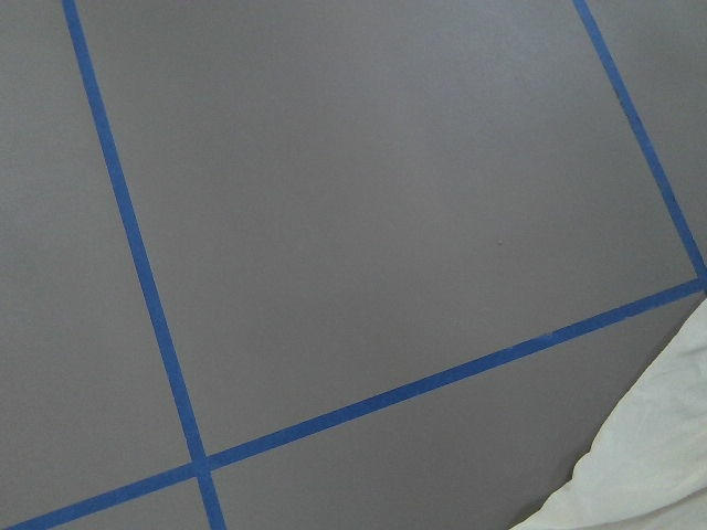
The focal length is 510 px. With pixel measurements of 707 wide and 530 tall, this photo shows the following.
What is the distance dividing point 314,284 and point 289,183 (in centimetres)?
7.9

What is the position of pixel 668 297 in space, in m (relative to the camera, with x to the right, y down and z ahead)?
(0.241, 0.023, 0.392)

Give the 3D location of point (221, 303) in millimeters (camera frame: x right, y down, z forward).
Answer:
(-96, 25, 373)

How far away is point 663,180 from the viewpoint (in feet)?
1.34

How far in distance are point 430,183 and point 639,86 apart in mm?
195

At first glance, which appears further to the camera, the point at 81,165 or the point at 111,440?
the point at 81,165

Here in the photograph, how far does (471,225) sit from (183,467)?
0.27 meters

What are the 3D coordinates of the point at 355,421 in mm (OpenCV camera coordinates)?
(1, 109, 365)

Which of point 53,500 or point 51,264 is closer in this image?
point 53,500

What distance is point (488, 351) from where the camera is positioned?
0.38 metres

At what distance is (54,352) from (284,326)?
0.16 meters

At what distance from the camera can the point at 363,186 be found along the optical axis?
39.3 cm

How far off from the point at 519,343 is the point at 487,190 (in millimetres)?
119

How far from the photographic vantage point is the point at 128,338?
0.37 meters

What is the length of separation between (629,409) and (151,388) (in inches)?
13.49

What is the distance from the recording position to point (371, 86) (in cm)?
40.7

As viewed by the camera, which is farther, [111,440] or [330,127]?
[330,127]

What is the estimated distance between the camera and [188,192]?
15.18 inches

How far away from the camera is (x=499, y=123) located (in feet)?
1.34

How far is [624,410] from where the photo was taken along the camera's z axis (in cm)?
37.3

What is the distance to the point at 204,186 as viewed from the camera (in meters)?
0.39
